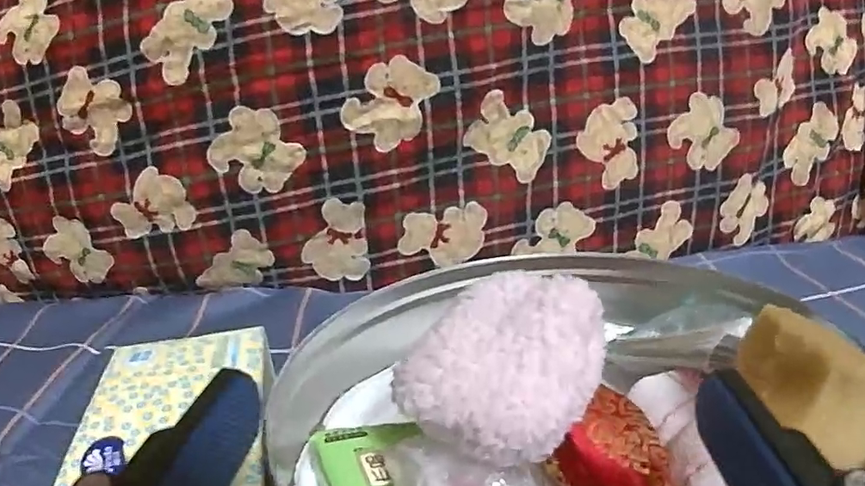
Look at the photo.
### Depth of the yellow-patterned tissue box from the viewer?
8.1 in.

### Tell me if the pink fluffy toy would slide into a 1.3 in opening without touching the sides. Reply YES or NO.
NO.

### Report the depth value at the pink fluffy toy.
6.5 in.

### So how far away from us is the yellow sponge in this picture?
5.7 in.

